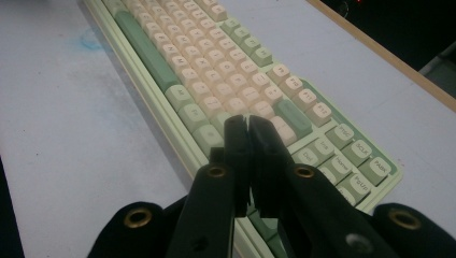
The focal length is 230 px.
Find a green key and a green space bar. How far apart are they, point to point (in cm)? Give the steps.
Green key: at (285, 110), depth: about 20.4 cm
Green space bar: at (154, 61), depth: about 21.1 cm
Gap across the image: about 12.5 cm
Depth gap = 21.1 - 20.4 = 0.7 cm
Distance = sqrt(gap across the image^2 + depth gap^2) = sqrt(12.5^2 + 0.7^2) = 12.5 cm
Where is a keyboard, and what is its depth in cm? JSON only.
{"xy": [208, 76], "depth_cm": 21.3}
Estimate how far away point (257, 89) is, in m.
0.218
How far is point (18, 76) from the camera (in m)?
0.200
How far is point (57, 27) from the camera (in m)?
0.248
